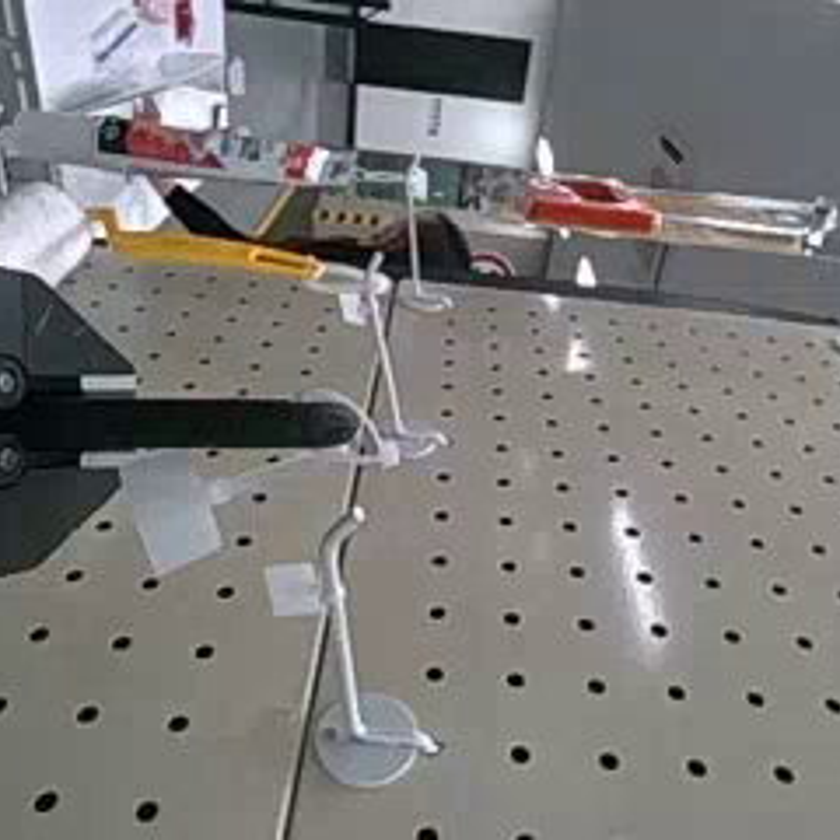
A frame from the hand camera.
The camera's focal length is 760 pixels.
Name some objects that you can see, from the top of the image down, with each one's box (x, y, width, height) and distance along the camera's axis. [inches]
- white adhesive hook: [399, 154, 53, 161]; 21.2 in
- red packaged tool: [525, 175, 137, 59]; 18.3 in
- yellow utility knife: [88, 206, 238, 78]; 13.0 in
- white adhesive hook: [364, 252, 84, 210]; 15.3 in
- white adhesive hook: [315, 508, 126, 280]; 9.5 in

